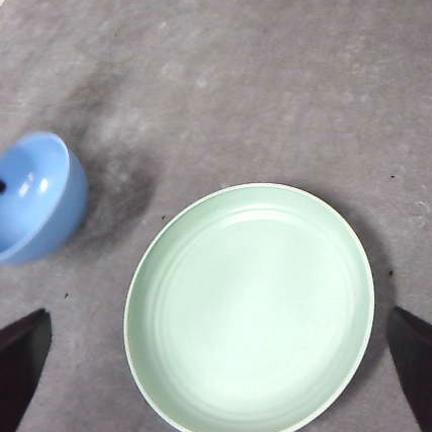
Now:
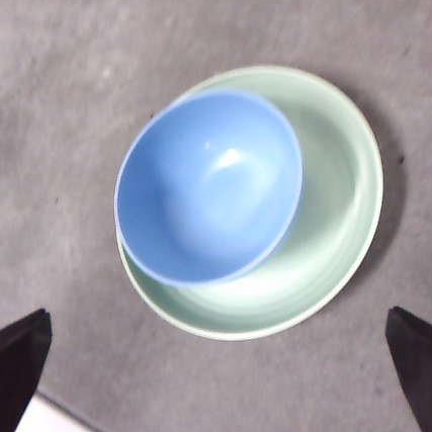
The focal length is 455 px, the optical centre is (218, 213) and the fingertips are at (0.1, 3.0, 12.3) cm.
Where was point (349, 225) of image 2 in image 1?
[343, 338]
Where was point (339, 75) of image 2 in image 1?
[334, 192]
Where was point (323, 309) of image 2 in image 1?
[320, 416]
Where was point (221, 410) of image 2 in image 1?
out of view
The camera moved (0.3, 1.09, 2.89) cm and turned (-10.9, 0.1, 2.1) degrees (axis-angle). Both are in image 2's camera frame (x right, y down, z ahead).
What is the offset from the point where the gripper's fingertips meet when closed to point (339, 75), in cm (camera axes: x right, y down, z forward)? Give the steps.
In image 1: (334, 192)
Lens distortion: small
Without the rotation = (334, 192) rotated by (10.9, -0.1, -2.1) degrees = (334, 99)
Disparity in y = 99 - 75 = 24 px
Pixels from centre = 99 - 213 = -114 px
Depth = (focal length * move down - pixels from centre * move ahead) / disparity = (455 * 1.09 - (-114) * 2.89) / 24 = (495.95 - (-329.46)) / 24 = 825.41 / 24 = 34.4 cm
Right of the camera = (x - centre x) * depth / focal length = (339 - 218) * 34.4 / 455 = 9.1 cm
Down from the camera = (y - centre y) * depth / focal length = (75 - 213) * 34.4 / 455 = -10.4 cm
Offset = (right, down, depth) - fingertips = (9.1, -10.4, 34.4) - (0.1, 3.0, 12.3) = (9.0, -13.4, 22.1) cm
Between the fingers? no
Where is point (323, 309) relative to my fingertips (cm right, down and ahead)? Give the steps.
In image 1: (320, 416)
Lens distortion: small
Without the rotation = (320, 416) rotated by (10.9, -0.1, -2.1) degrees = (318, 316)
Disparity in y = 316 - 309 = 7 px, too small to triangulate
Estimated depth: about 29.8 cm
Right of the camera = (x - centre x) * depth / focal length = (323 - 218) * 29.8 / 455 = 6.9 cm
Down from the camera = (y - centre y) * depth / focal length = (309 - 213) * 29.8 / 455 = 6.3 cm
Offset = (right, down, depth) - fingertips = (6.9, 6.3, 29.8) - (0.1, 3.0, 12.3) = (6.8, 3.3, 17.5) cm
Between the fingers? no
